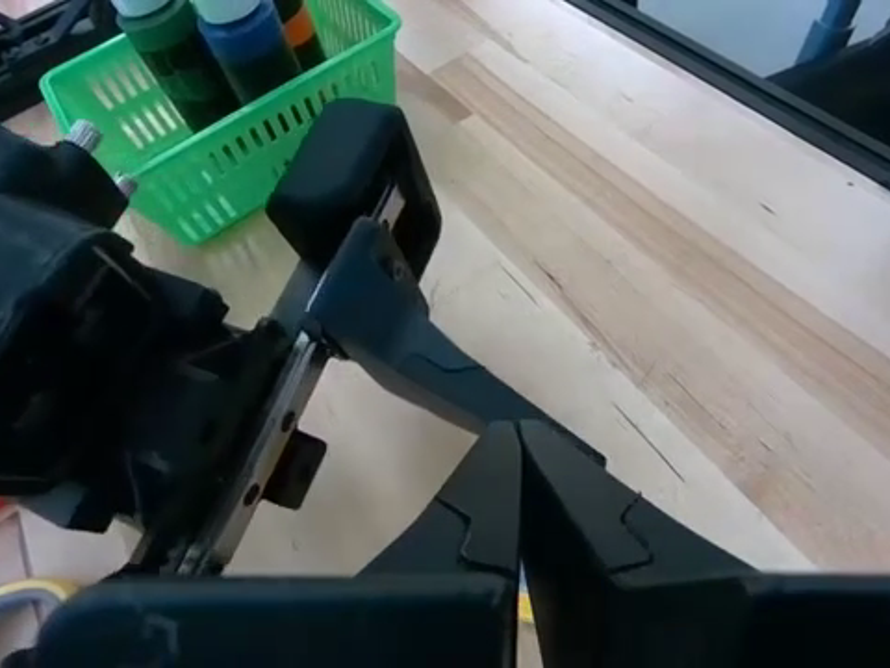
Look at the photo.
<question>Measure how far the basket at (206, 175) is from the gripper's fingertips.</question>
<answer>0.211 m.</answer>
